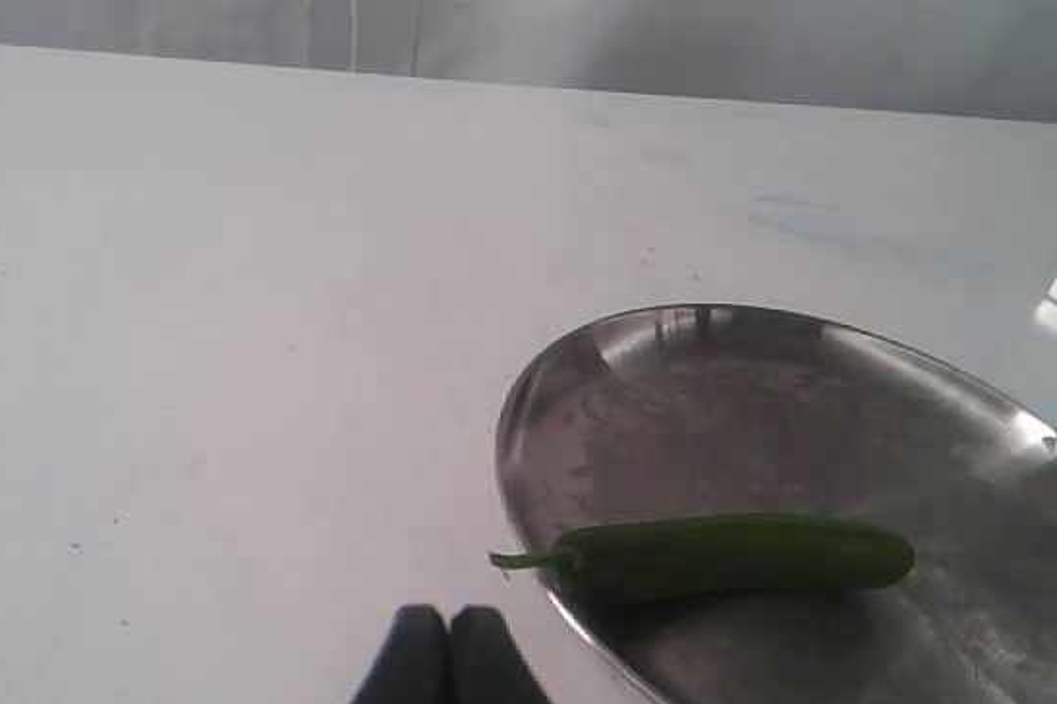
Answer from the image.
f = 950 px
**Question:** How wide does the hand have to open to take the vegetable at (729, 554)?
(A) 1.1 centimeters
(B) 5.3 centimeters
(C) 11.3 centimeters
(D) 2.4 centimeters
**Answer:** (D)

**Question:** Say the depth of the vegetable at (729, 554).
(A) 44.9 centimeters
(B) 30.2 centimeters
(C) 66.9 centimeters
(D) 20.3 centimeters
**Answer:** (B)

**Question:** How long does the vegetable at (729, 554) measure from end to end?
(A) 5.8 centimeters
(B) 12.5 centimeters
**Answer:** (B)

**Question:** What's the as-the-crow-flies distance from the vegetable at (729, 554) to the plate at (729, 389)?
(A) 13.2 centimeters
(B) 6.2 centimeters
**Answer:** (A)

